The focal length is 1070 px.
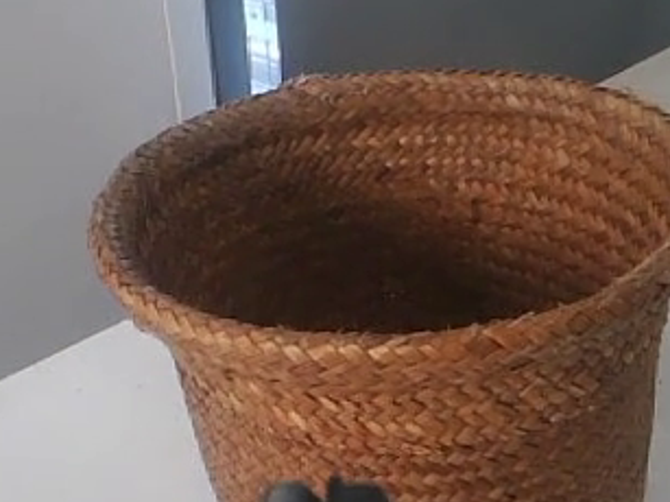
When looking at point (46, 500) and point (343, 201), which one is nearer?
point (343, 201)

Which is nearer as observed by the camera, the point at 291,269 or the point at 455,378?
the point at 455,378

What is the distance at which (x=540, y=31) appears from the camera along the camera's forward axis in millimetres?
1651

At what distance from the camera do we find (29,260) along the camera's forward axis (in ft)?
3.962

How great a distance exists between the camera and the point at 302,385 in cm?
34.2

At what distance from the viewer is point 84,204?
1242mm

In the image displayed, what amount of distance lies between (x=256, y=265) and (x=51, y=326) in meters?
0.772

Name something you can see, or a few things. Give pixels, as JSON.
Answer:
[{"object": "straw basket", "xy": [422, 326]}]

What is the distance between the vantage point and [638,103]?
18.79 inches

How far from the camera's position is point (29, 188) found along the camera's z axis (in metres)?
1.182

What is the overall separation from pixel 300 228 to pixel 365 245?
0.041m

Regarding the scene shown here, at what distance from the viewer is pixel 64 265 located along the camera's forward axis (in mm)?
1245

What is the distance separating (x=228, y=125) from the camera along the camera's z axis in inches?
20.26

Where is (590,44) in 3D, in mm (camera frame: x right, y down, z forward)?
(410, -331, 1750)

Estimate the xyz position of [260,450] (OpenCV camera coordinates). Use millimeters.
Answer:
(-27, 74, 394)

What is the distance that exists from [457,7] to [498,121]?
1.012 meters

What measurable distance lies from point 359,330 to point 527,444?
22.8cm

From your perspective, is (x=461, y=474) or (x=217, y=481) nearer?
(x=461, y=474)
